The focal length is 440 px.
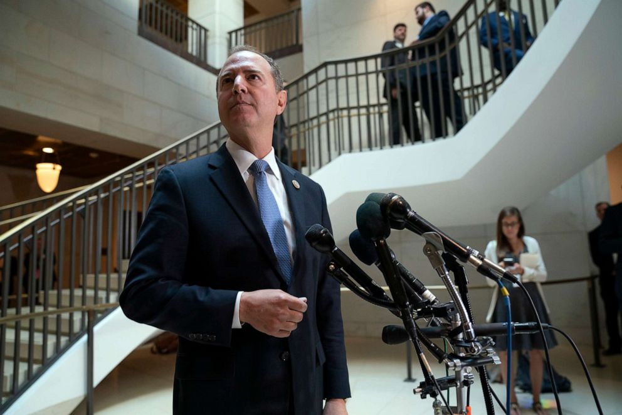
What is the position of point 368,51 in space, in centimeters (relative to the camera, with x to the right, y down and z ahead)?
(102, -277, 775)

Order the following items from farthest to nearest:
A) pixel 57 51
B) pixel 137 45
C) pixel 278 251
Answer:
pixel 137 45 → pixel 57 51 → pixel 278 251

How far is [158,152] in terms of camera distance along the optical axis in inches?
175

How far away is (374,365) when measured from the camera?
499 cm

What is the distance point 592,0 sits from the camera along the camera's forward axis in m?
2.73

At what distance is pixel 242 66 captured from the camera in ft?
3.84

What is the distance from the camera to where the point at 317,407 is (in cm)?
107

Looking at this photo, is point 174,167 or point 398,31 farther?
point 398,31

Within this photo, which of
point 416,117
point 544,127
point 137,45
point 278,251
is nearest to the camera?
point 278,251

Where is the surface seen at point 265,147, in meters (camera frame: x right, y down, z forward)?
(-0.13, -0.17, 1.21)

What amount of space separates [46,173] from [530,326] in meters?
6.74

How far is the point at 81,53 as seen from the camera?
6.24m

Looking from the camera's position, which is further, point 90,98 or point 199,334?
point 90,98

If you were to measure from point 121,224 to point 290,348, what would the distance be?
3572 mm

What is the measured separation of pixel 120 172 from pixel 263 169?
326 cm

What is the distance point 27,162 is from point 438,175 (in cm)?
784

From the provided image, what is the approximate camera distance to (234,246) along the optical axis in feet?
3.32

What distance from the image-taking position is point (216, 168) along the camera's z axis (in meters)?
1.13

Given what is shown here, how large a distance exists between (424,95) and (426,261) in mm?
2562

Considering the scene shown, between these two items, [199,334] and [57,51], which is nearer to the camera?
[199,334]

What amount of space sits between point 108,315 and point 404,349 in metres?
3.77

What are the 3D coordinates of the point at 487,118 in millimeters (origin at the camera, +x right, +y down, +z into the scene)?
(1567, -791, 3863)

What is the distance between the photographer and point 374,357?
5.40 meters
